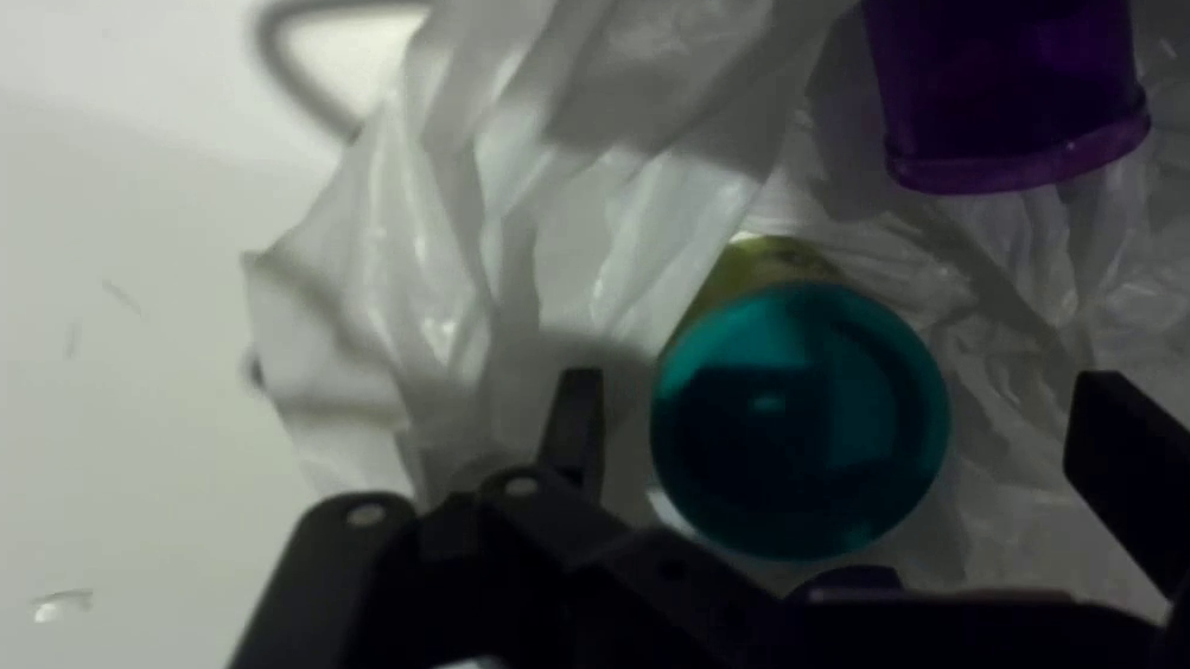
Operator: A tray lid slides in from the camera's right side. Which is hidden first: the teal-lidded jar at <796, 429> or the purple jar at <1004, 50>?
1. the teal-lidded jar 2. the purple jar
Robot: 2
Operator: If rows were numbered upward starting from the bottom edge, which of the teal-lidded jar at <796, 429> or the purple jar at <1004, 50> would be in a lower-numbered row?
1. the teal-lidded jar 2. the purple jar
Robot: 1
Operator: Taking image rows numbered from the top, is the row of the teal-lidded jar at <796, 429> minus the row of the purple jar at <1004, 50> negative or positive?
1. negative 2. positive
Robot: 2
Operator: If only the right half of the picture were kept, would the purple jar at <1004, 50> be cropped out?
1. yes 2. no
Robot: 2
